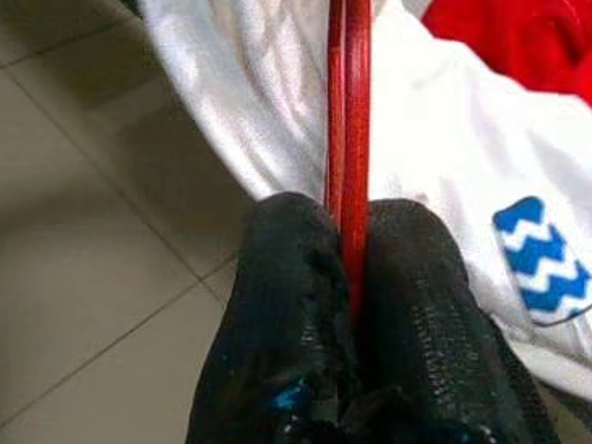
Query: Find the depth of the spot at pixel x=566, y=125. Use mm.
Result: 283 mm
Query: The spot at pixel x=521, y=106 — depth (mm)?
Result: 286 mm
Query: Tell which is farther away: the spot at pixel x=437, y=177 or the spot at pixel x=94, y=384.
Result: the spot at pixel x=94, y=384
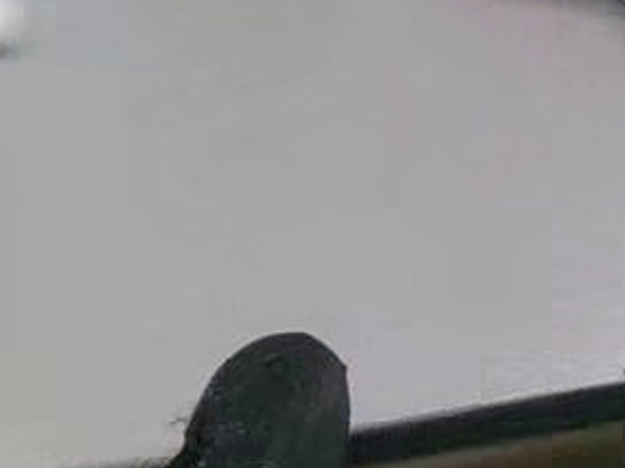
Query: Find the depth of the spot at pixel x=497, y=236. Use mm.
Result: 275 mm
Query: The spot at pixel x=222, y=302 — depth (mm)?
Result: 248 mm
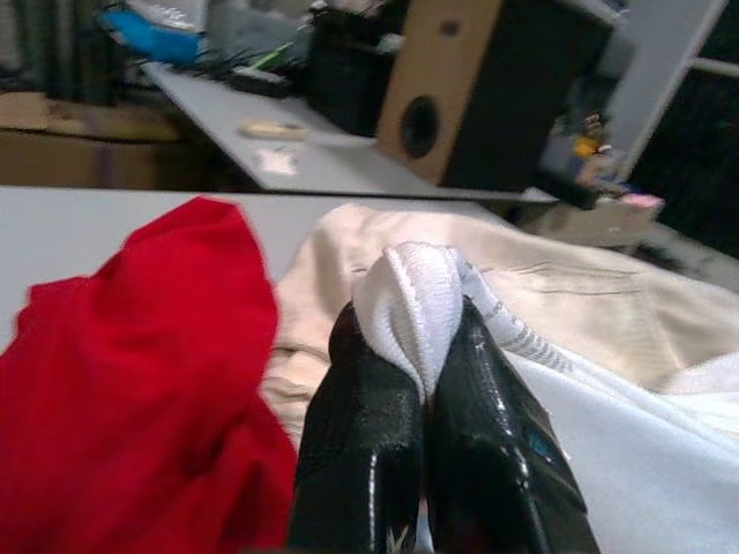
Query: Find the depth of the spot at pixel x=397, y=55. Use mm.
Result: 953 mm
Query: The spot at pixel x=656, y=317 — depth (mm)?
Result: 306 mm
